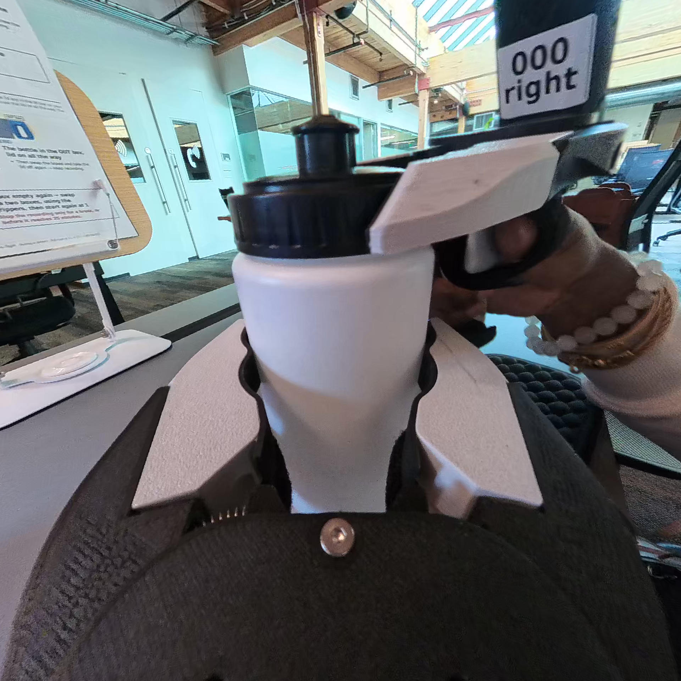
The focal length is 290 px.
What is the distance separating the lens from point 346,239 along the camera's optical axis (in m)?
0.071

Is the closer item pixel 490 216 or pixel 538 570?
pixel 538 570

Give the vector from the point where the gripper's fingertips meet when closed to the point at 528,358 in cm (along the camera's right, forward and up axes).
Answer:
(23.1, 20.7, -3.1)

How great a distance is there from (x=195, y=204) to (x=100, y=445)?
17.870ft

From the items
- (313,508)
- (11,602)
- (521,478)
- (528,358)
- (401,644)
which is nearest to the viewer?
(401,644)

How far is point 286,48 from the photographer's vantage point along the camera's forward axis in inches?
192.67

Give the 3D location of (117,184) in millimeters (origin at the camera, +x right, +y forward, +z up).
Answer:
(-327, 418, 228)

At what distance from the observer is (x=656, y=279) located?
0.472 ft

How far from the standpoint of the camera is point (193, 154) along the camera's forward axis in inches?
179.17

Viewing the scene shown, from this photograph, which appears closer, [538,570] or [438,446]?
[538,570]

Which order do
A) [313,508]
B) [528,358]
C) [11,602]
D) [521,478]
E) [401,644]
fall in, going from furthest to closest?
[528,358] > [11,602] > [313,508] > [521,478] > [401,644]

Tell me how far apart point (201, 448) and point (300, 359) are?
0.034 m

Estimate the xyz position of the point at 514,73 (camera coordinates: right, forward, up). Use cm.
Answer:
(8.5, 14.0, 13.1)

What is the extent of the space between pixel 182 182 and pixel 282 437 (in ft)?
18.411

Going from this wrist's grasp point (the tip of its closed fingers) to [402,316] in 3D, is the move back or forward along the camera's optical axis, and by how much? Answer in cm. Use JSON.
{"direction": "back", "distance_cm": 5.9}

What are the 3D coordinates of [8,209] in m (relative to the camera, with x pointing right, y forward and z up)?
(-0.379, 0.327, 0.149)

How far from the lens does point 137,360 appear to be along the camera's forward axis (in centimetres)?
42.1

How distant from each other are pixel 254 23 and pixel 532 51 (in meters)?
6.009

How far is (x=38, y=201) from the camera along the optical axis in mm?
347

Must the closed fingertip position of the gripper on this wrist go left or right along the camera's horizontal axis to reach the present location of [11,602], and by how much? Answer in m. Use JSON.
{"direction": "left", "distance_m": 0.196}

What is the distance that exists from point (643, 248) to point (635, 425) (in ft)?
8.077

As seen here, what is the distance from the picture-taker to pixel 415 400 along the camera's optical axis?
0.269ft

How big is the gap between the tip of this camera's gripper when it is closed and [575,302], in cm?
12.8

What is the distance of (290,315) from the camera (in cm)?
7.9

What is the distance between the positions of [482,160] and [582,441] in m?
0.241

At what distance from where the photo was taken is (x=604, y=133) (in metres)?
0.081
